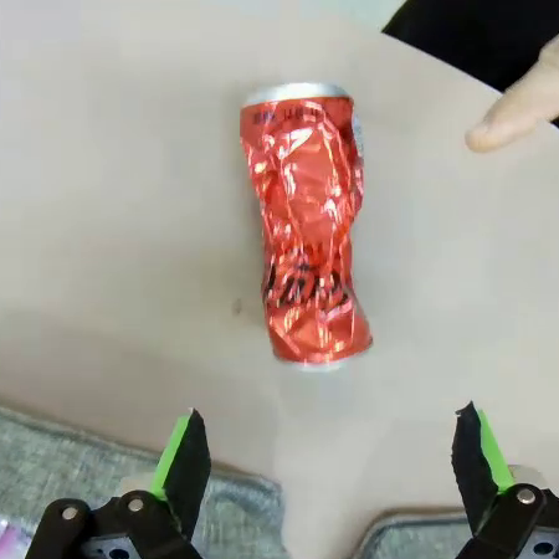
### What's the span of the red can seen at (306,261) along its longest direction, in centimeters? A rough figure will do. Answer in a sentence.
Judging from the image, the red can seen at (306,261) is about 13 centimeters long.

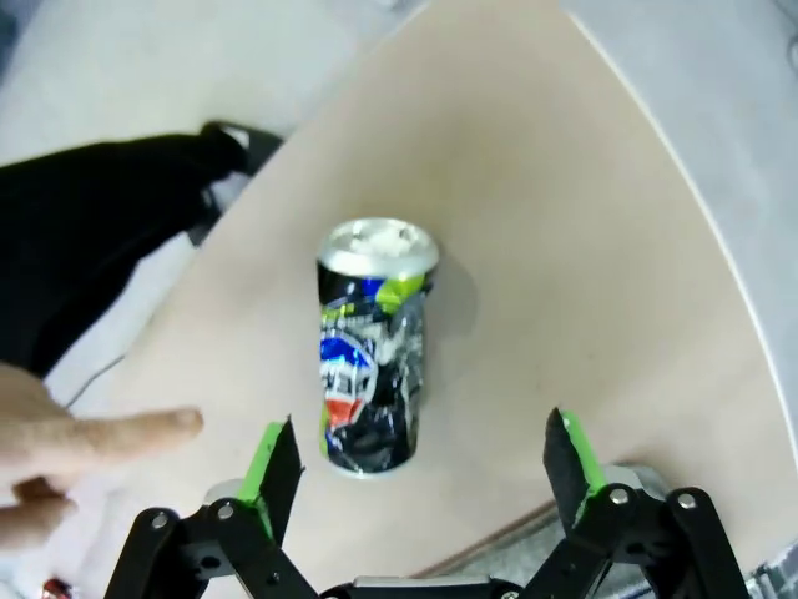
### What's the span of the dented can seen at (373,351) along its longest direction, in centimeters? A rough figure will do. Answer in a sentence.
Judging from the image, the dented can seen at (373,351) is about 12 centimeters long.

